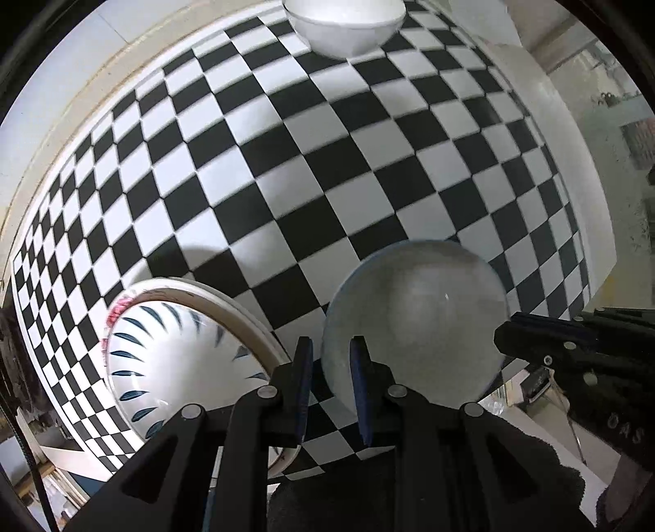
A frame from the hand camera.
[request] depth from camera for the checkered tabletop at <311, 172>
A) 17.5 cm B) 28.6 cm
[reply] A
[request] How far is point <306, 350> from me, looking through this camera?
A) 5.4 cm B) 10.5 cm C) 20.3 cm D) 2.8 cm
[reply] B
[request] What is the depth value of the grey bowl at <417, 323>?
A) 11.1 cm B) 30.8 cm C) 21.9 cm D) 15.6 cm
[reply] D
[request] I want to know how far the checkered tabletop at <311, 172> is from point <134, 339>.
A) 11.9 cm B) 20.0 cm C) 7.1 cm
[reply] B
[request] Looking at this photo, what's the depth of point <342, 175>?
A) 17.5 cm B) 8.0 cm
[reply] A
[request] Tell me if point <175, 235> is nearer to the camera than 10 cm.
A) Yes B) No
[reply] B
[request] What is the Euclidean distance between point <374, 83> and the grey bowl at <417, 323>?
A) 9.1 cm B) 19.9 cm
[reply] B
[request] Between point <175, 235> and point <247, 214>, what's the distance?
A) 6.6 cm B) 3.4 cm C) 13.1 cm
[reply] A
